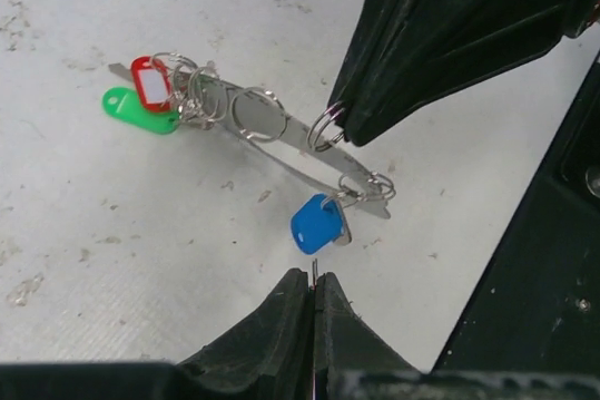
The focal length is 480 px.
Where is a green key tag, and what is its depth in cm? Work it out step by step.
Position in the image: (125, 108)
Edge pixels: (103, 95), (178, 125)
Size in pixels = √((178 − 103)² + (125 − 95)²) = 81 px
Real size ≈ 5.0 cm
Distance from the camera = focal length × real size ÷ size in pixels = 480 × 5.0 ÷ 81 = 29.6 cm
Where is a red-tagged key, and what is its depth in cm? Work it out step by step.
Position in the image: (154, 90)
Edge pixels: (144, 56), (160, 111)
Size in pixels = √((160 − 144)² + (111 − 56)²) = 57 px
Real size ≈ 3.7 cm
Distance from the camera = focal length × real size ÷ size in pixels = 480 × 3.7 ÷ 57 = 31.2 cm
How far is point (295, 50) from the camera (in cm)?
36.0
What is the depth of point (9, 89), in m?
0.294
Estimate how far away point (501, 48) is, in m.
0.162
